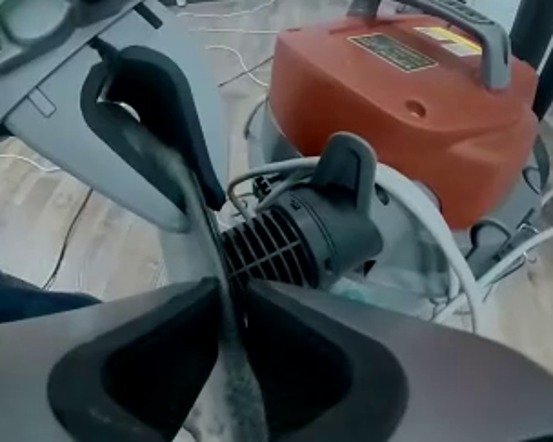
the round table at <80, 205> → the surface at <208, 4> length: Not in this picture
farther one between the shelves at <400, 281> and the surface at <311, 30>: No shelves in view
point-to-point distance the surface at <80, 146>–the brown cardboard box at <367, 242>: Not in frame
straight-line distance the surface at <44, 15> to the black ribbed fitting at <291, 235>: 0.151 metres
the surface at <364, 2> vs the orange vacuum cleaner at <428, 106> farther: The surface at <364, 2>
